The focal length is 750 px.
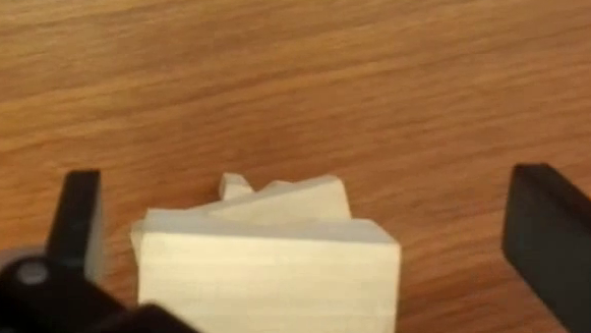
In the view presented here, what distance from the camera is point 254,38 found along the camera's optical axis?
0.25m

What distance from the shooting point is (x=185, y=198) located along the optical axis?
0.831 feet

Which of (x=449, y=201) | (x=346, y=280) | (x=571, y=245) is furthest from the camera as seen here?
(x=449, y=201)

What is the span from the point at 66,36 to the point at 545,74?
161 mm

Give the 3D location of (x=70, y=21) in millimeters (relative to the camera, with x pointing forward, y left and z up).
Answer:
(239, 75, 48)

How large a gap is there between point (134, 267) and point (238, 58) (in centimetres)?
8.0

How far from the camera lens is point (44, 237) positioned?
24.9 centimetres

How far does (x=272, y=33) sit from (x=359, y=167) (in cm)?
5.4

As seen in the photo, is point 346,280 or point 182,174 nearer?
point 346,280

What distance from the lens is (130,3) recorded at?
24.1 cm

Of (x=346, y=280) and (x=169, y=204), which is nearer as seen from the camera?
(x=346, y=280)

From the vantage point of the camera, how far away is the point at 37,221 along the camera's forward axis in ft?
0.81

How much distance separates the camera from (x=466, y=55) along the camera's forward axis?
0.848 ft

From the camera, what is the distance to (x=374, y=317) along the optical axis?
0.628 ft

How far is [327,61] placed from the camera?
253 mm

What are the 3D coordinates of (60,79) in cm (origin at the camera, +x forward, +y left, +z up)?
(24.2, 7.9, 2.9)

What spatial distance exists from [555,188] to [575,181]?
12.4 cm

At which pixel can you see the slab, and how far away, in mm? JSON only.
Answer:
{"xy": [294, 205], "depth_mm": 212}

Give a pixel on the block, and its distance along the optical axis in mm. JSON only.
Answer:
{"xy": [269, 285], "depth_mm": 188}
